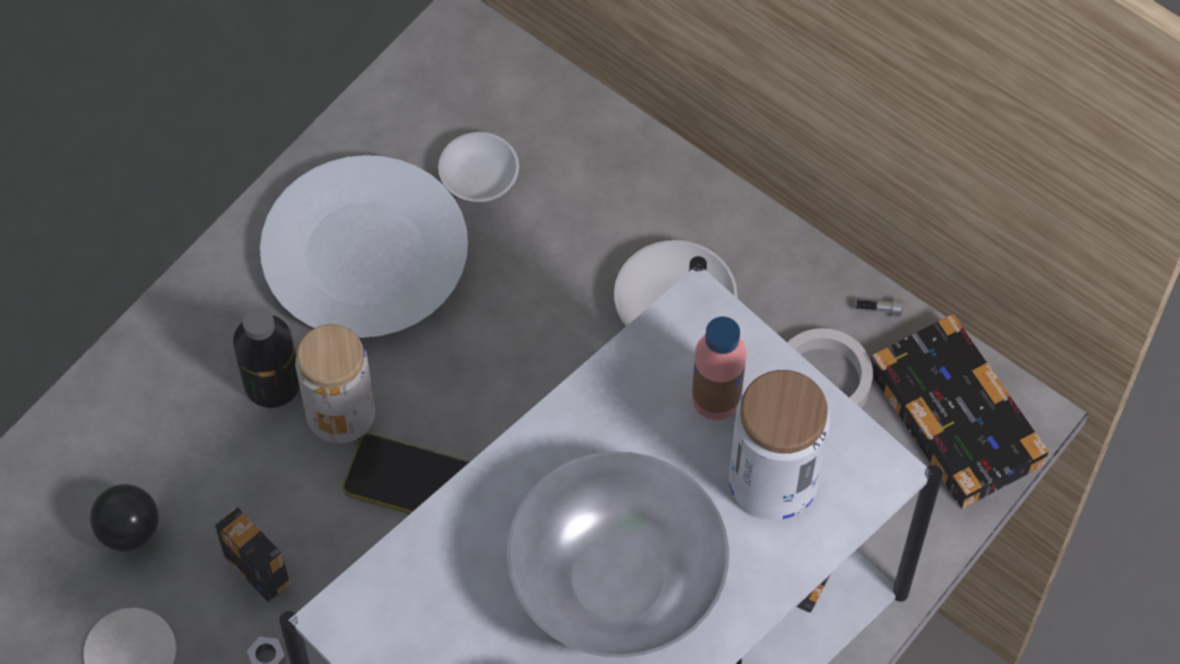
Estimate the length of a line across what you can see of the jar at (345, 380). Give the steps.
True size ≈ 6.9 cm
Edge pixels: (300, 390), (370, 376)
Size in pixels = √((370 - 300)² + (390 - 376)²) = 71 px
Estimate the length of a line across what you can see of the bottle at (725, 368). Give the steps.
True size ≈ 4.3 cm
Edge pixels: (694, 365), (744, 370)
Size in pixels = √((744 - 694)² + (370 - 365)²) = 50 px
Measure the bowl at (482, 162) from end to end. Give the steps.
True size ≈ 8.0 cm
Edge pixels: (452, 193), (505, 140)
Size in pixels = √((505 - 452)² + (193 - 140)²) = 75 px
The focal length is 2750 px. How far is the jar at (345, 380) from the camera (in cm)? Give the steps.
Distance = focal length × true size / size in pixels = 2750 × 6.9 / 71 = 267.3 cm
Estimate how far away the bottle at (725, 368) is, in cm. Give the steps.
Distance = focal length × true size / size in pixels = 2750 × 4.3 / 50 = 236.5 cm
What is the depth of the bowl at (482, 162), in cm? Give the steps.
Distance = focal length × true size / size in pixels = 2750 × 8.0 / 75 = 293.3 cm
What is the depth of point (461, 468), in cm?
275.0
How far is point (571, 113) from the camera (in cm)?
294.9
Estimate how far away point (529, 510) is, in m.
2.371
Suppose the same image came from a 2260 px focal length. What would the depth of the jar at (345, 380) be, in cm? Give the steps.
Distance = focal length × true size / size in pixels = 2260 × 6.9 / 71 = 219.6 cm
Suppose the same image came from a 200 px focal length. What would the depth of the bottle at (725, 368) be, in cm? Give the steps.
Distance = focal length × true size / size in pixels = 200 × 4.3 / 50 = 17.2 cm
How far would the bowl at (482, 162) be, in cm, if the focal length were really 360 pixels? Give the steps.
Distance = focal length × true size / size in pixels = 360 × 8.0 / 75 = 38.4 cm
